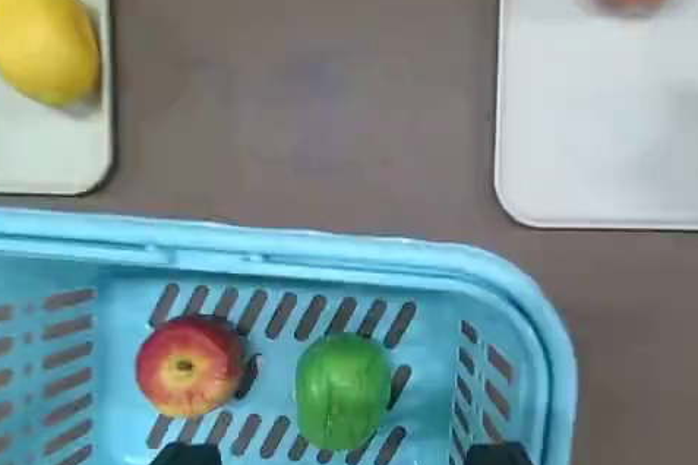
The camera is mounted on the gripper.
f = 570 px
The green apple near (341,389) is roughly 60 millimeters across.
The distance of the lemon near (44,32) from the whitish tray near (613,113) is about 372 millimeters.
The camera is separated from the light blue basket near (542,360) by 237 millimeters.
